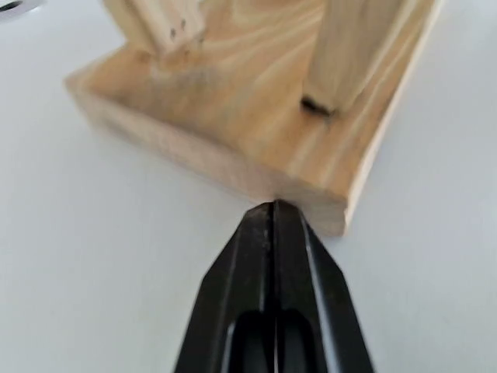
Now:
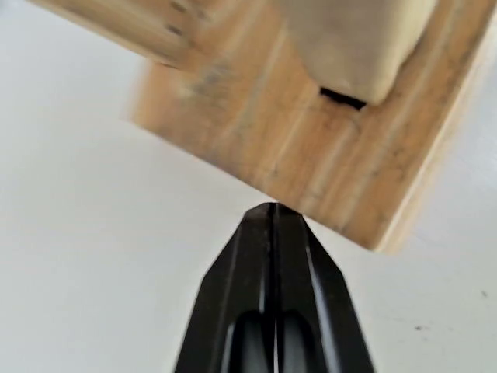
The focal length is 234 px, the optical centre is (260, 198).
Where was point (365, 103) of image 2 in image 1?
moved
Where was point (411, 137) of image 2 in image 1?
moved
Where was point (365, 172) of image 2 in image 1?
moved
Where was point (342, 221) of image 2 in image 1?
moved
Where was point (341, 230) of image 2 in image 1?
moved
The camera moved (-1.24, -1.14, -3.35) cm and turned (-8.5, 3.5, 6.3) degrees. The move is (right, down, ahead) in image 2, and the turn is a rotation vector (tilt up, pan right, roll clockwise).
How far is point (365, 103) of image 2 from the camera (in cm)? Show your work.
Same point in image 1: it moved, so can't triangulate
Depth ≈ 7.4 cm
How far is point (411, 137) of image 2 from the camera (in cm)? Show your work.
Same point in image 1: it moved, so can't triangulate
Depth ≈ 7.1 cm
